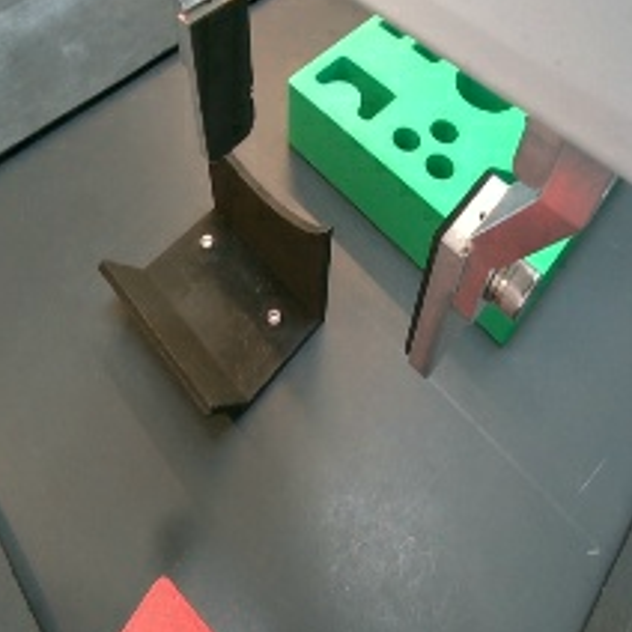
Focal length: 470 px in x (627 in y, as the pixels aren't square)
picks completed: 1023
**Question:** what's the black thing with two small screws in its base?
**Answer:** an angled holder or bracket

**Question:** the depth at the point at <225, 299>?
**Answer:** 0.343 m

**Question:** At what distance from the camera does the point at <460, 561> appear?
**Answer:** 0.277 m

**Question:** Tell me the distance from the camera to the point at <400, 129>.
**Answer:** 0.369 m

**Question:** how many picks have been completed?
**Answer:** 1023 picks have been completed.

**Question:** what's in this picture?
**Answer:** a gripper's two fingers above a dark grey surface, with a black angled holder, a green block with cutouts and the corner of something red.

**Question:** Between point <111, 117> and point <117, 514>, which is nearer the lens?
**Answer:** point <117, 514>

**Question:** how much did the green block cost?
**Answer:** can't tell from the photo

